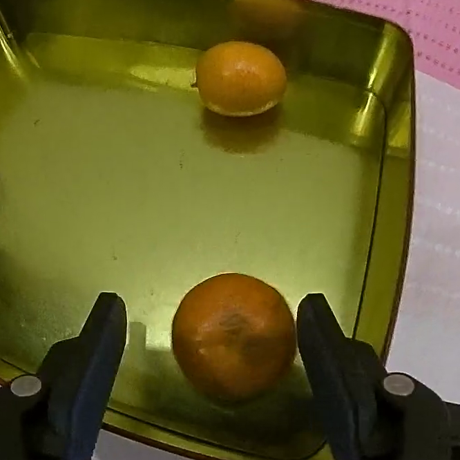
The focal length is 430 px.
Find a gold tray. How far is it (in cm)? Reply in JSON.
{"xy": [137, 194], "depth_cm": 18.4}
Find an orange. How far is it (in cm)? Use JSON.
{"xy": [233, 337], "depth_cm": 12.0}
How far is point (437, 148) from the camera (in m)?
0.186
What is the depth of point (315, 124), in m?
0.195
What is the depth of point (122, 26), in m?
0.216
